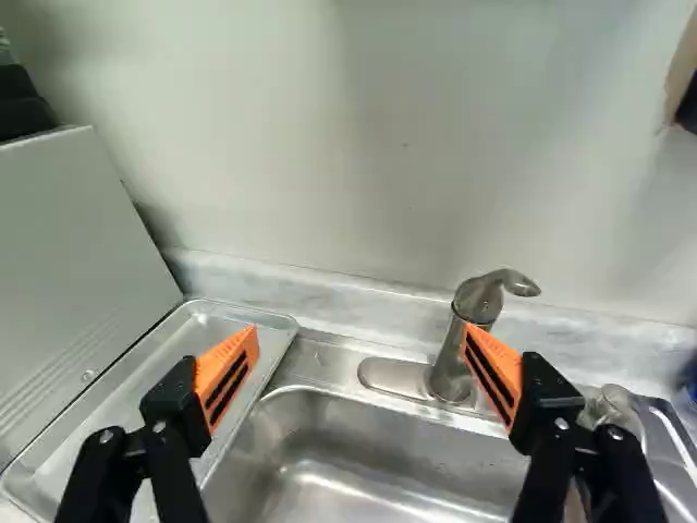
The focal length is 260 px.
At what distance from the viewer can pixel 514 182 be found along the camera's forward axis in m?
0.293

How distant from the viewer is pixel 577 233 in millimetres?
307

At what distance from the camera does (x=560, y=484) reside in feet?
0.270

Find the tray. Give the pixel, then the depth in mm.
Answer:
(203, 332), 449 mm

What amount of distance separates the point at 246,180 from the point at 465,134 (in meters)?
0.296

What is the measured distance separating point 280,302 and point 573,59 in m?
0.479

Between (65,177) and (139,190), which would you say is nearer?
(65,177)

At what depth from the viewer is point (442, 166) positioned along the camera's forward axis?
0.302m

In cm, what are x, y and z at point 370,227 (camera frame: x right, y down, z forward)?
(1.6, -6.4, 37.0)

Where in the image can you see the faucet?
(447, 355)

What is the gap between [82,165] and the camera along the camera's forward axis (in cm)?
29.9

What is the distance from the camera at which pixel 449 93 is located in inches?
10.27

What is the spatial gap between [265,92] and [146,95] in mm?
180

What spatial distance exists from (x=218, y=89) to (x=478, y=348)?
1.300 feet

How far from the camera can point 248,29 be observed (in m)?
0.269

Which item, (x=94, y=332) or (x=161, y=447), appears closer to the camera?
(x=161, y=447)

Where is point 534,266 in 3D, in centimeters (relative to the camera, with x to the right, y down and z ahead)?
(23.4, -0.8, 34.4)

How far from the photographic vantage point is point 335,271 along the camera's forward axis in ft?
1.423

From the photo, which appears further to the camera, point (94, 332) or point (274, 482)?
point (274, 482)
